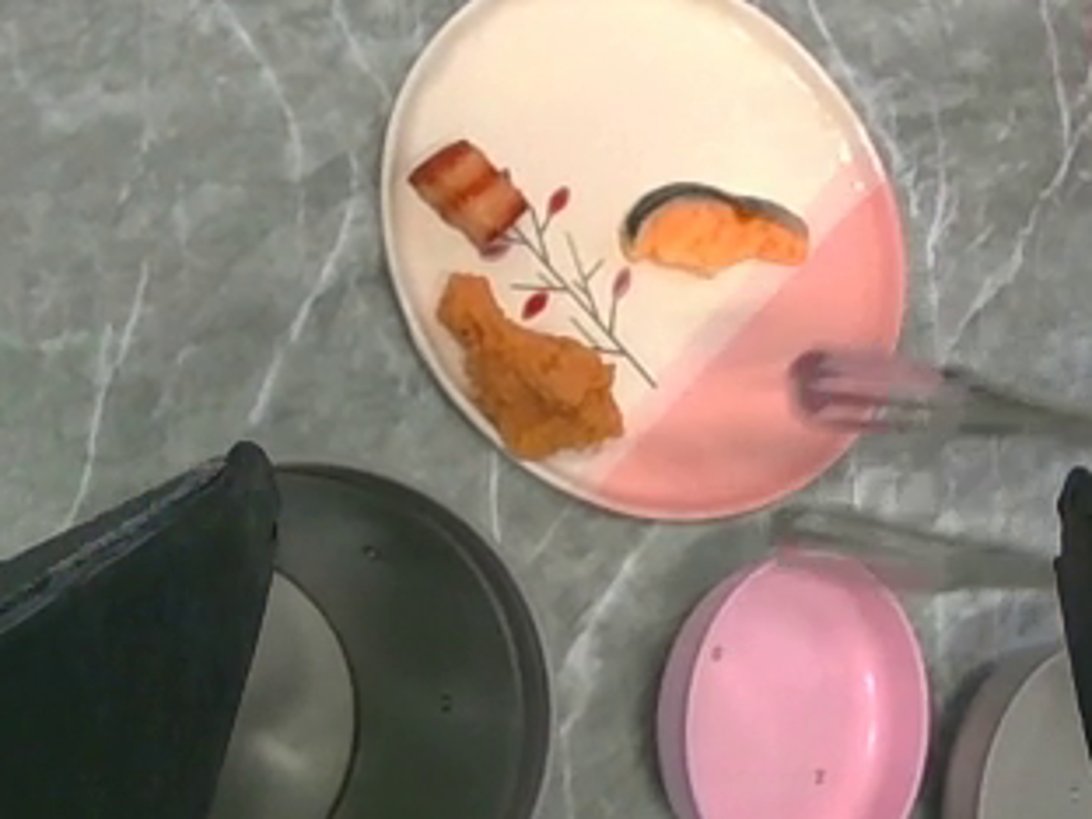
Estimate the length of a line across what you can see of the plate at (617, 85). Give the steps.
Real size ~ 19.2 cm
Edge pixels: (393, 115), (853, 345)
Apparent size = sqrt((853 - 393)**2 + (345 - 115)**2) = 514 px
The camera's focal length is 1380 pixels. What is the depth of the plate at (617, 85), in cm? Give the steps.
Distance = focal length * real size / apparent size = 1380 * 19.2 / 514 = 51.5 cm
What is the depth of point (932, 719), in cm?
51.5
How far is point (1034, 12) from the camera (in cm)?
64.6
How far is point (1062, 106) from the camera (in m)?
0.639
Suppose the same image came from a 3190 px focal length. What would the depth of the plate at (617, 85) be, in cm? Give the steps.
Distance = focal length * real size / apparent size = 3190 * 19.2 / 514 = 119.2 cm
